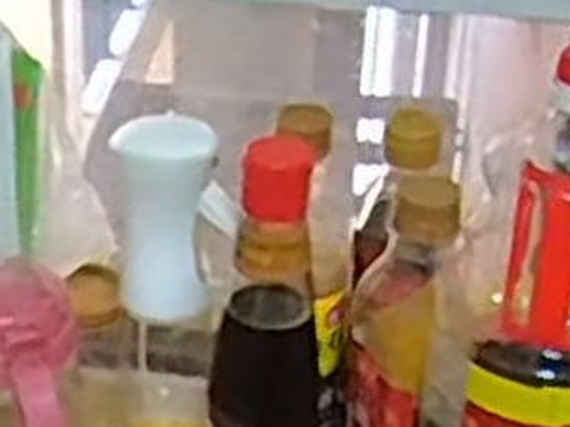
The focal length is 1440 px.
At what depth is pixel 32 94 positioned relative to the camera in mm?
814

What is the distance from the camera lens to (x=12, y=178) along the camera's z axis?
825 millimetres

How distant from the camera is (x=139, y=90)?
0.892 metres

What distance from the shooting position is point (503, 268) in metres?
0.789

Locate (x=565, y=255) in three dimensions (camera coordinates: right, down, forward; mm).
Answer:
(144, 22, 748)

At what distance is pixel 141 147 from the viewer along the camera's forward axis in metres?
0.764

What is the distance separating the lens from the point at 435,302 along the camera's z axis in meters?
0.758

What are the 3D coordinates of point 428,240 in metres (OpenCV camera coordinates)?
(0.071, 0.013, 0.720)

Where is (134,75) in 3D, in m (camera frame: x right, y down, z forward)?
(-0.093, -0.085, 0.886)

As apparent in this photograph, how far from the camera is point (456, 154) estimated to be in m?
0.776

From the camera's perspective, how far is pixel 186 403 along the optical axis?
0.898 metres

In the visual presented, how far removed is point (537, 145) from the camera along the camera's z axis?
2.465 ft
